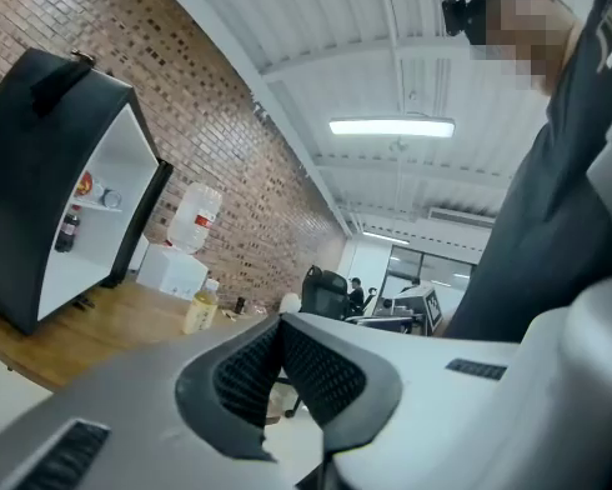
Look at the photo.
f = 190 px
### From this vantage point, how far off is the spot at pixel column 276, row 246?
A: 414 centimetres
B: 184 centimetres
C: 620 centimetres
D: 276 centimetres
D: 276 centimetres

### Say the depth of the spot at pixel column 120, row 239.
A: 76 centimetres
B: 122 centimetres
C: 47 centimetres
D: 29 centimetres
C: 47 centimetres

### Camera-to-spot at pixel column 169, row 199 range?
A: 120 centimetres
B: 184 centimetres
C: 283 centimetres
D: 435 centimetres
A: 120 centimetres

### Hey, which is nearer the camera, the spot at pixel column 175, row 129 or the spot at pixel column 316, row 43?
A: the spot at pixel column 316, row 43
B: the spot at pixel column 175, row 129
B: the spot at pixel column 175, row 129

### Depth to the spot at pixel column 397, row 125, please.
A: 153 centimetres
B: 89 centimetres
A: 153 centimetres

